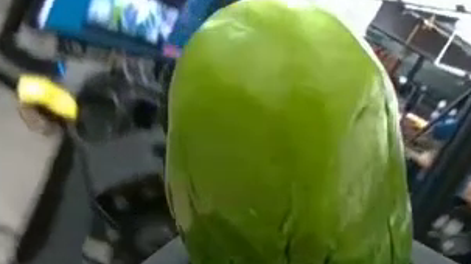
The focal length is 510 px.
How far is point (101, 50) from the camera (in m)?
1.352
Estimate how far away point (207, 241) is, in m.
0.078
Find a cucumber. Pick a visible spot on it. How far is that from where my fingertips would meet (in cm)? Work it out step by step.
Where the fingertips would meet: at (288, 255), depth ~ 11.0 cm
Cucumber: at (288, 173), depth ~ 7.1 cm
Forward = object depth - fingertip depth = 7.1 - 11.0 = -3.9 cm
Right of the fingertips ~ -0.4 cm
Down from the fingertips ~ -1.8 cm
Total distance = sqrt(forward**2 + right**2 + down**2) = sqrt((-3.9)**2 + (-0.4)**2 + (-1.8)**2) = 4.3 cm
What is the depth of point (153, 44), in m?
1.510
